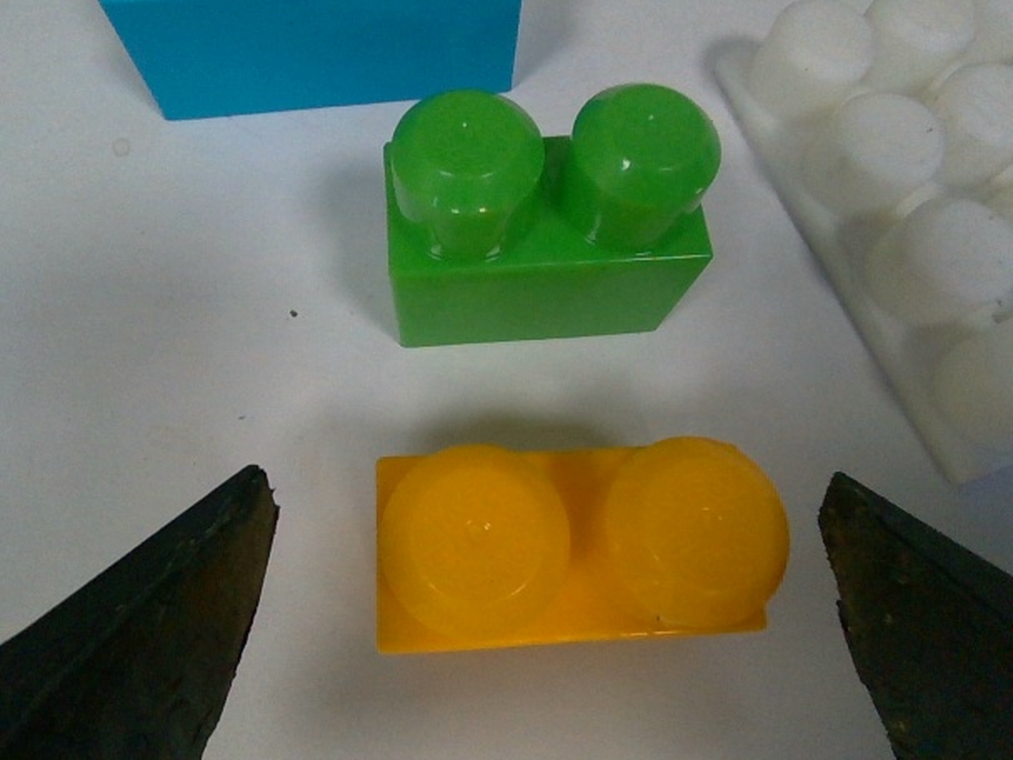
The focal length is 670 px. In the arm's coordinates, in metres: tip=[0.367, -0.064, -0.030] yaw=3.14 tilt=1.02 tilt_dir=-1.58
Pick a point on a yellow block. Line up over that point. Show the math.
Yellow block: pixel (580, 542)
Where the gripper would land: (545, 490)
Offset right in the picture: about 0.005 m
Offset up in the picture: about -0.007 m
Picture right, in the arm's axes = (cos(yaw), sin(yaw)) = (cos(3.14), sin(3.14)) = (-1.000, 0.002)
Picture up, in the arm's axes = (-sin(yaw), cos(yaw)) = (-0.002, -1.000)
Move = offset right * picture right + offset up * picture up = 0.005 * (-1.000, 0.002) + (-0.007) * (-0.002, -1.000) = (-0.005, 0.007) m
Goal = tip + move = (0.367, -0.064) + (-0.005, 0.007) = (0.362, -0.057) m
Distance to move = sqrt((-0.005)^2 + 0.007^2) = 0.009 m
Lined up before moving (within 0.02 m)? 0.009 < 0.02, so yes
